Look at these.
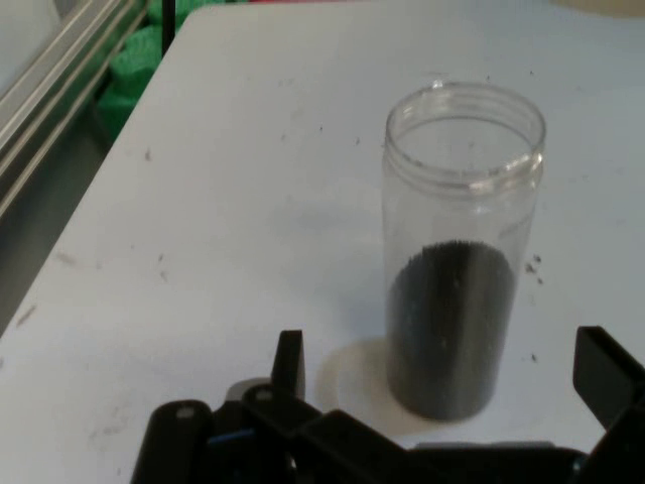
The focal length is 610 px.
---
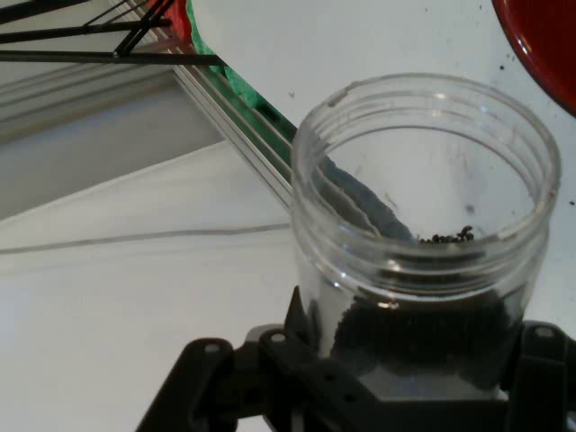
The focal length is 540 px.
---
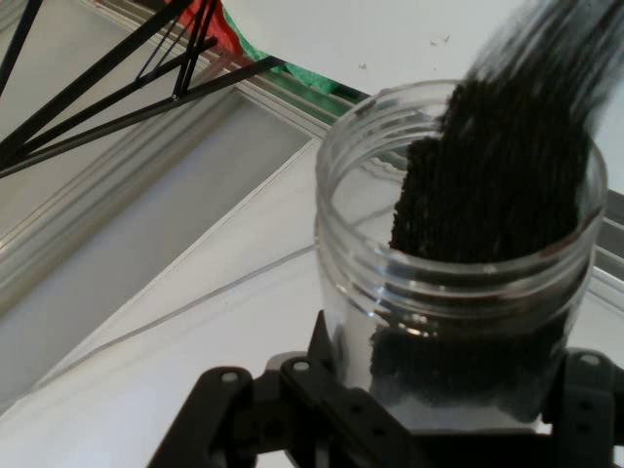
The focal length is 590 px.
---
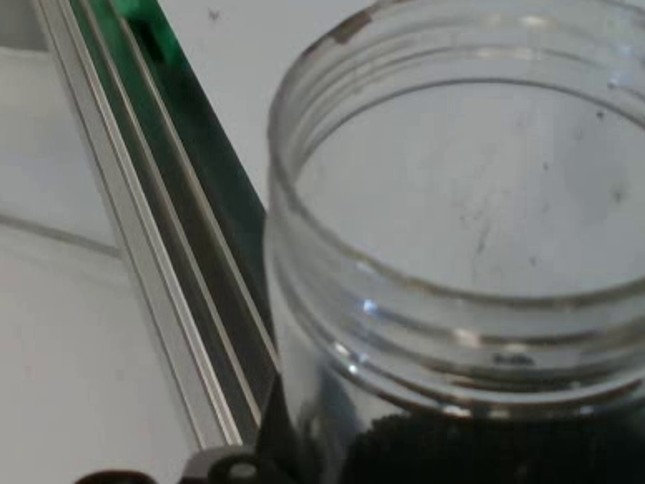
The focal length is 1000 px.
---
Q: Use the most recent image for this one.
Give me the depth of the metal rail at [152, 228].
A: around 708 mm
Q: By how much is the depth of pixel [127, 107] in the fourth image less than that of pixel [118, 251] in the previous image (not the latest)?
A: 226 mm
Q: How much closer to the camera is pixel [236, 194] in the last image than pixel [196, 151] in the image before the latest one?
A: 326 mm
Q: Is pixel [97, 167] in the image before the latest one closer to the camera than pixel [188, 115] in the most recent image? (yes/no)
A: no
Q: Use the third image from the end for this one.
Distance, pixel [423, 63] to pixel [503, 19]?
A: around 153 mm
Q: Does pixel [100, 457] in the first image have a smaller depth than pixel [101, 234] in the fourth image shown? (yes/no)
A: yes
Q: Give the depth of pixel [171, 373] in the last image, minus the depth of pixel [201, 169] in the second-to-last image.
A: -426 mm
